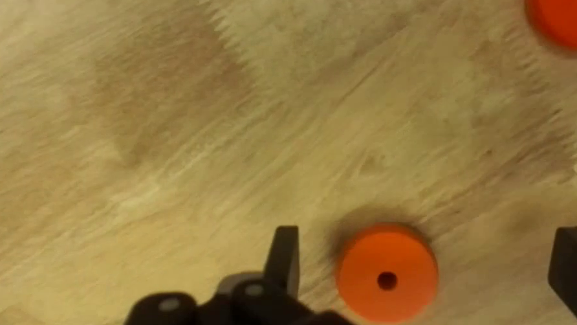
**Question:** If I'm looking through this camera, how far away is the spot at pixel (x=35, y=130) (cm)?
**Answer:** The depth is 18.4 cm.

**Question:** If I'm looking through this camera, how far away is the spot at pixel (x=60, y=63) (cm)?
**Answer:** The depth is 17.8 cm.

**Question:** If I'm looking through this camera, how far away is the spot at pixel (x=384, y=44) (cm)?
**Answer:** The depth is 16.2 cm.

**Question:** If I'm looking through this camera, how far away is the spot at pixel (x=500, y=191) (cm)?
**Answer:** The depth is 16.5 cm.

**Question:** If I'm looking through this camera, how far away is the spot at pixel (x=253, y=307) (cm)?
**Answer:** The depth is 10.8 cm.

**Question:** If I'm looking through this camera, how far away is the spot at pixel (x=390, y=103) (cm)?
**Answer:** The depth is 16.5 cm.

